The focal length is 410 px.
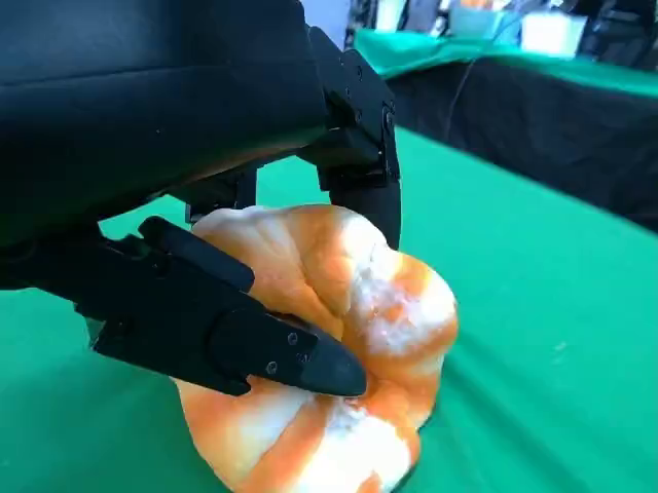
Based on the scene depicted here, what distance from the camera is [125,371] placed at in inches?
6.08

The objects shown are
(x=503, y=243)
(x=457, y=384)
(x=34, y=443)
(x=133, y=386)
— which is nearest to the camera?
(x=34, y=443)

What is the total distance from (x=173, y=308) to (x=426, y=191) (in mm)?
332

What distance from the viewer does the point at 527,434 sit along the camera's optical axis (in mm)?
157

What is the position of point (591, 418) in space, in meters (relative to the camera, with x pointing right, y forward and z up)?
(0.109, 0.170, -0.073)

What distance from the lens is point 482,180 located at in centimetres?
44.6

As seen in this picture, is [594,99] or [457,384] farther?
[594,99]

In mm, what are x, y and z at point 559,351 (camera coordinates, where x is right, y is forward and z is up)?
(115, 206, -53)

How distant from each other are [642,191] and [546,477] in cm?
79.3

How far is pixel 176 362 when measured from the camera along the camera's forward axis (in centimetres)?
8.0

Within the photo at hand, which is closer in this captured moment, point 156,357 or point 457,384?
point 156,357

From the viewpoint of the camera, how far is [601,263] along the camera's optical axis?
0.309 m

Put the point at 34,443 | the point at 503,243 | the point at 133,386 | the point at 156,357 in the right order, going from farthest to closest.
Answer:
the point at 503,243, the point at 133,386, the point at 34,443, the point at 156,357

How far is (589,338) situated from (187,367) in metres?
0.220

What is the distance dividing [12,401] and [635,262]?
39.8 cm

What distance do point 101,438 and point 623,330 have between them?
26.5 centimetres

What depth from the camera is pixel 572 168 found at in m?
0.800

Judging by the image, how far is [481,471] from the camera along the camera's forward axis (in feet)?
0.461

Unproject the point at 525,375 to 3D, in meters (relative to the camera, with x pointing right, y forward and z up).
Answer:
(0.089, 0.187, -0.060)

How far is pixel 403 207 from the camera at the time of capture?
340mm

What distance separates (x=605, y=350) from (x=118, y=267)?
23.6 cm

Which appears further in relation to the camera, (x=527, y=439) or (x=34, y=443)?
(x=527, y=439)

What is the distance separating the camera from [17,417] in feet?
0.433
